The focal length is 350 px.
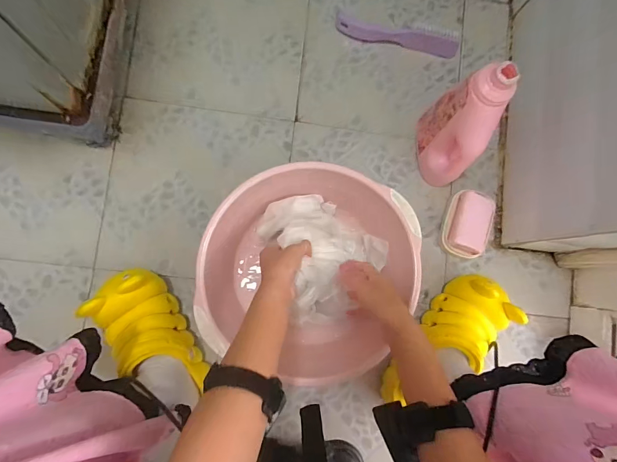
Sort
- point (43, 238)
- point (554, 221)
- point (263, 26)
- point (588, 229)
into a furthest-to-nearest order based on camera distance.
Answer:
point (263, 26), point (43, 238), point (554, 221), point (588, 229)

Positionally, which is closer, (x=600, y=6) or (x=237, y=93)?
(x=600, y=6)

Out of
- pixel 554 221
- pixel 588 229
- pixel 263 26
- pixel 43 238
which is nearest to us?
pixel 588 229

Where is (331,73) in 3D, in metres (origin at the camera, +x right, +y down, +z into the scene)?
(0.043, -0.292, 0.667)

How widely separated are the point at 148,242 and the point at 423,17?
25.58 inches

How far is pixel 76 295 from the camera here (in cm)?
58.1

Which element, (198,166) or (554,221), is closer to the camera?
(554,221)

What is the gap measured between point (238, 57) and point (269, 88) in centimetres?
7.7

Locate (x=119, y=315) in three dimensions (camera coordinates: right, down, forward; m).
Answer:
(-0.271, 0.121, 0.509)

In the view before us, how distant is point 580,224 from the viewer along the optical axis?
0.481 m

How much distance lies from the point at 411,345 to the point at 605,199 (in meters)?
0.321

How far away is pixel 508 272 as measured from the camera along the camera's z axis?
25.13 inches

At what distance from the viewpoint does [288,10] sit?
0.673 metres

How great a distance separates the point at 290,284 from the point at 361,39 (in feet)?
1.626

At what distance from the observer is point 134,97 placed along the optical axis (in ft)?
2.053

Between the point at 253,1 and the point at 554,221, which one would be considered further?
the point at 253,1

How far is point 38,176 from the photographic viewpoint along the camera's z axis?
1.929 ft

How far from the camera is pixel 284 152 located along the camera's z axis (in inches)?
25.26

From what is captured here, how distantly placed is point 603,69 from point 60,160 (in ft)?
2.664

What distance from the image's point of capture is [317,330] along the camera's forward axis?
571mm

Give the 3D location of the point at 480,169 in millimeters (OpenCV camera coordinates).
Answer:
(323, -114, 661)

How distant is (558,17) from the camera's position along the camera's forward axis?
22.05 inches

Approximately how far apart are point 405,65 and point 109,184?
22.46 inches
